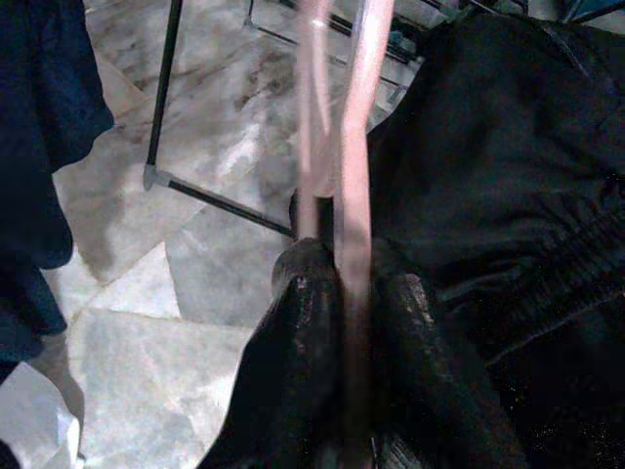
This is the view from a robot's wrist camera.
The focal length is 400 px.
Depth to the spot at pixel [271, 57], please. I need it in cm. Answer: Maybe 107.4 centimetres.
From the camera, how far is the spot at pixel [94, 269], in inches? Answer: Its depth is about 28.7 inches.
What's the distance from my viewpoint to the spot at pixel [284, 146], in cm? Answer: It's 96.1 centimetres away.
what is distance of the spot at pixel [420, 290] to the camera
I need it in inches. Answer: 2.6 inches or so.
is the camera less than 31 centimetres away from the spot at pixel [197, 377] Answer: nope
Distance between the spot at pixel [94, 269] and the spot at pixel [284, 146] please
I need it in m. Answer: About 0.493 metres, straight-line.
